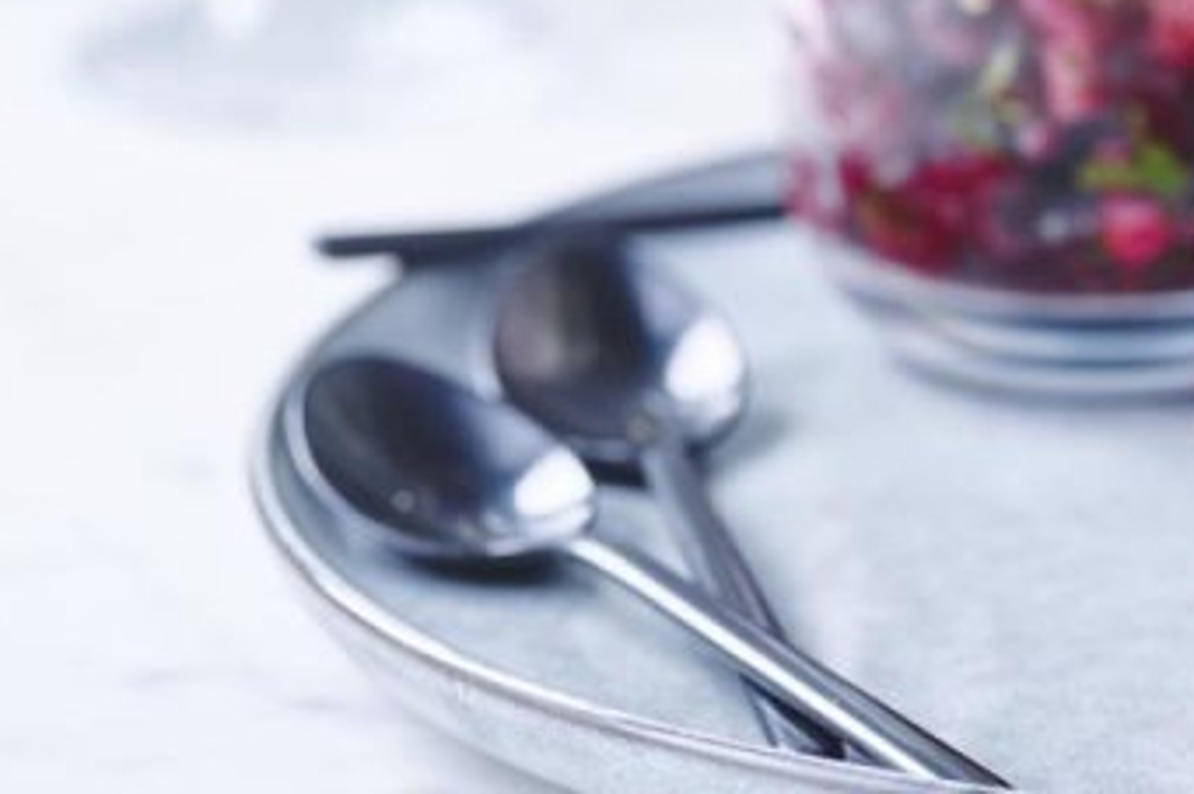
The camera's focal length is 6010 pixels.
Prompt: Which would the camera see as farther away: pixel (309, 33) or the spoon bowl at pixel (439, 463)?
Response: pixel (309, 33)

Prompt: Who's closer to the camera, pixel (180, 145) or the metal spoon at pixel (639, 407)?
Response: metal spoon at pixel (639, 407)

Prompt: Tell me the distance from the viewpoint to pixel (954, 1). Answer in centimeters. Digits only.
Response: 65.4

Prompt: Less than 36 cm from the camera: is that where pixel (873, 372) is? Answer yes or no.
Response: no

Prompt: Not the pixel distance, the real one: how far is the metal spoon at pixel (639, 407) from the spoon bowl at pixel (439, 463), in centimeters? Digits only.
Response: 3.3

